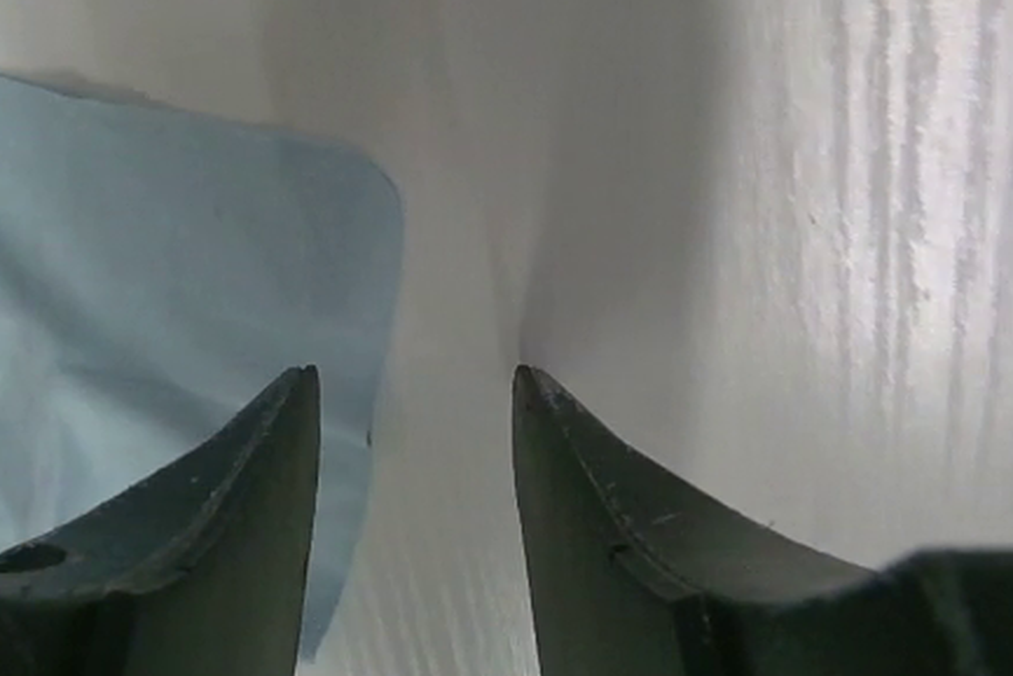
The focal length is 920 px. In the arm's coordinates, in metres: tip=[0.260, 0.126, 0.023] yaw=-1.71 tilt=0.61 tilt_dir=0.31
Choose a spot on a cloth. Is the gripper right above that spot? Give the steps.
Cloth: pixel (59, 281)
Where the gripper would land: (422, 343)
Gap right in the picture ≈ -0.071 m
Gap up in the picture ≈ 0.005 m
Picture right, in the arm's axes = (cos(yaw), sin(yaw)) = (cos(-1.71), sin(-1.71)) = (-0.139, -0.990)
Picture up, in the arm's axes = (-sin(yaw), cos(yaw)) = (0.990, -0.139)
Move = gap right * picture right + gap up * picture up = -0.071 * (-0.139, -0.990) + 0.005 * (0.990, -0.139) = (0.015, 0.070) m
Target = tip + move = (0.260, 0.126) + (0.015, 0.070) = (0.275, 0.196) m
Length of the move = sqrt(0.015^2 + 0.070^2) = 0.072 m
Lined up (within 0.02 m)? 0.072 >= 0.02, so no
